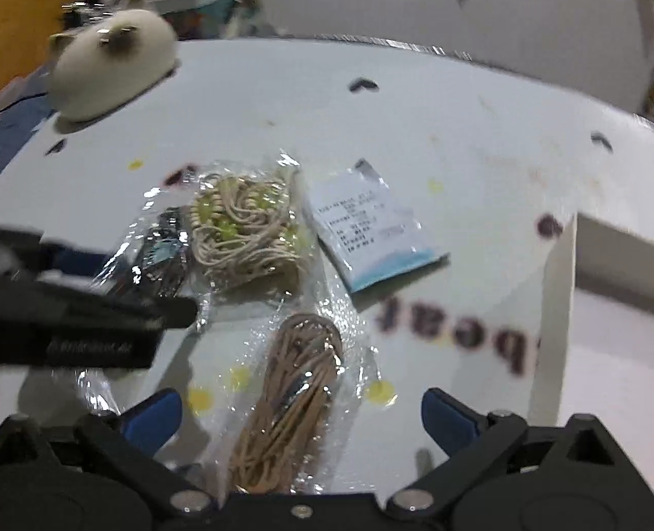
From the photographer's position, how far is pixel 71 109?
34.8 centimetres

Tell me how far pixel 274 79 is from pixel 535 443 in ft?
1.30

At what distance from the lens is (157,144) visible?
0.33 m

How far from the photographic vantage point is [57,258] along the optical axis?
0.18m

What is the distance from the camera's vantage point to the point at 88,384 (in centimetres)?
19.9

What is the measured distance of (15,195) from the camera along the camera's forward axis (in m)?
0.32

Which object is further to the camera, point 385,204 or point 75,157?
point 75,157

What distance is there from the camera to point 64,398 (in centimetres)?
19.3

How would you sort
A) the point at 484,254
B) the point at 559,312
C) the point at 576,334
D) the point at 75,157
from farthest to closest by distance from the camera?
the point at 75,157 > the point at 484,254 > the point at 576,334 > the point at 559,312

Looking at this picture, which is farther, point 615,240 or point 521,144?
point 521,144

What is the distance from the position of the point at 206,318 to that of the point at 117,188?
16.8 cm

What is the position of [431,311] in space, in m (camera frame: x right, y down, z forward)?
(0.061, 0.026, 0.215)

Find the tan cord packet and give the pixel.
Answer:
(292, 402)

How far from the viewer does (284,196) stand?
23.0cm

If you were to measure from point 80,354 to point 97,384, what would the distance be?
103 millimetres

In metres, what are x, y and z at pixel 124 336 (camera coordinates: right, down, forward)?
(-0.080, 0.027, 0.134)

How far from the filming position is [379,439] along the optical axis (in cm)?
17.7

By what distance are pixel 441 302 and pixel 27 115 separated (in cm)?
90.3
